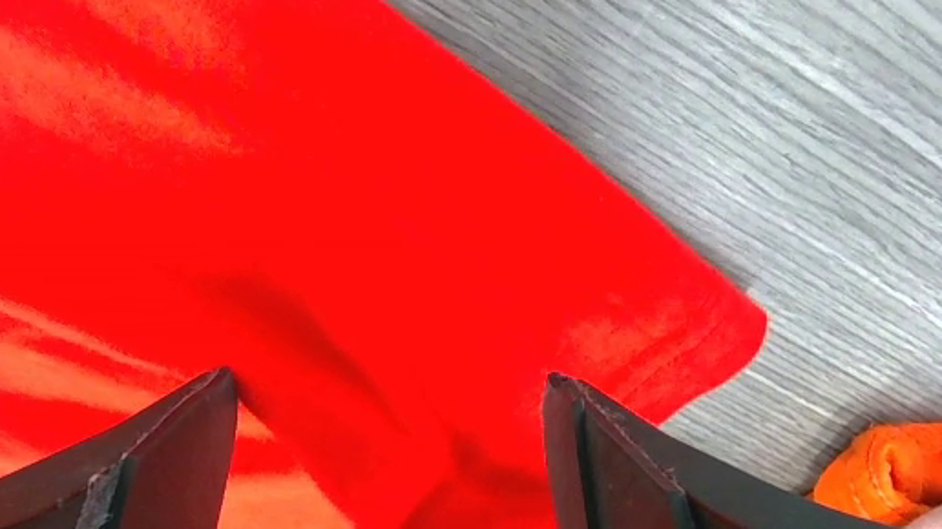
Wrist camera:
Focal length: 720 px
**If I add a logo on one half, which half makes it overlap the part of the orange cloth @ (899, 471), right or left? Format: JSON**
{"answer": "right"}

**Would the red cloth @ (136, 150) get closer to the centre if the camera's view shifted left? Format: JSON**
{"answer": "yes"}

